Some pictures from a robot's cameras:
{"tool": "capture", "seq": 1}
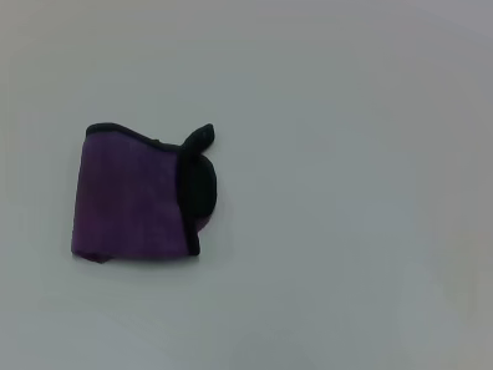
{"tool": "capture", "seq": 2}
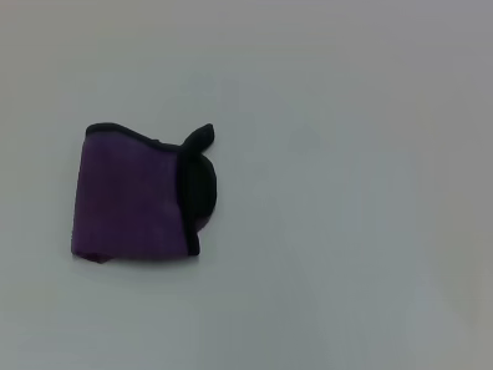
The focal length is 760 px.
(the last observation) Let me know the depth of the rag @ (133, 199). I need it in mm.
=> Close to 576mm.
